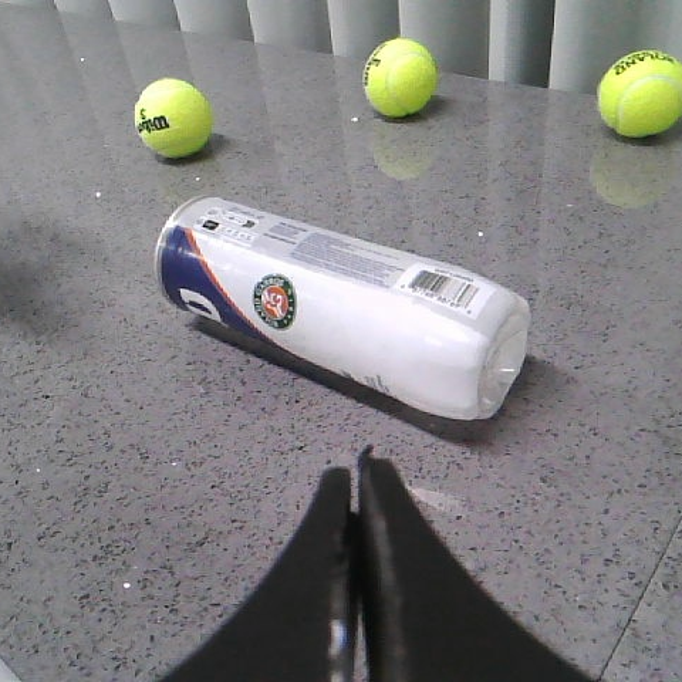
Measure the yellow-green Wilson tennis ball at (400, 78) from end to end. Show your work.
Real size: about 6.3 cm
Endpoints: (388, 40), (412, 113)
Size in pixels = sqrt((412 - 388)^2 + (113 - 40)^2) = 77 px
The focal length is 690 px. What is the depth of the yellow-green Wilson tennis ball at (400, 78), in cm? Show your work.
Depth = focal length * real size / size in pixels = 690 * 6.3 / 77 = 56.5 cm
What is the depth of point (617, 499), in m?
0.292
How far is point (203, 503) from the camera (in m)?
0.317
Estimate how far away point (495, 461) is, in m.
0.315
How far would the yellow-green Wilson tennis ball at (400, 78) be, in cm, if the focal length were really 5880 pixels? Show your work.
Depth = focal length * real size / size in pixels = 5880 * 6.3 / 77 = 481.1 cm
